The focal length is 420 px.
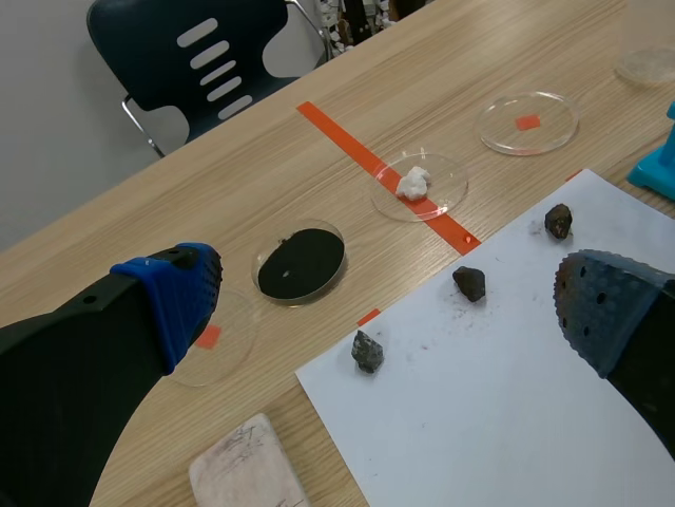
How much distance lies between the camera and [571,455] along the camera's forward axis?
0.239 meters

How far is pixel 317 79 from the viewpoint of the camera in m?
0.572

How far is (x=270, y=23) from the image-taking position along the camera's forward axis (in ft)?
3.563

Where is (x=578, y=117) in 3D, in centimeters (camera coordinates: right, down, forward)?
(22.8, -13.8, 39.6)

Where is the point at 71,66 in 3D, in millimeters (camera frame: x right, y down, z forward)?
(-604, -436, 916)

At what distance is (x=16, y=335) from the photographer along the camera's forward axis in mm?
60

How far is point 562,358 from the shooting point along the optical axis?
0.271m

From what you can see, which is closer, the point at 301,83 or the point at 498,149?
the point at 498,149

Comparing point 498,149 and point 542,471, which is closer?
point 542,471

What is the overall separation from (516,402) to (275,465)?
0.522 ft

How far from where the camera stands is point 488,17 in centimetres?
54.9

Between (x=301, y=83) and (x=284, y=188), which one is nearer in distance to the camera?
(x=284, y=188)

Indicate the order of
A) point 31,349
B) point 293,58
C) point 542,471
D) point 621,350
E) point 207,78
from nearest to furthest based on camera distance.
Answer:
point 31,349, point 621,350, point 542,471, point 207,78, point 293,58

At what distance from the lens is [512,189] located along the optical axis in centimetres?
36.7

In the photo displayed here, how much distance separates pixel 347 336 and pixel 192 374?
0.437ft

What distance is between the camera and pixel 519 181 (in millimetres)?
371

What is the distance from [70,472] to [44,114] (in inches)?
44.09

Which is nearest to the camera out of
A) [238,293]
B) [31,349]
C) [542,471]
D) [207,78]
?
[31,349]

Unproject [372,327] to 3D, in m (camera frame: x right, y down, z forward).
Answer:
(0.024, 0.051, 0.322)

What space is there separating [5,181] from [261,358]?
3.133ft

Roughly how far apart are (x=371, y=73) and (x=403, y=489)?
1.591 feet

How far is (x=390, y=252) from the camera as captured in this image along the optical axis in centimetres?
36.1

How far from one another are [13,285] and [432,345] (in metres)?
0.485
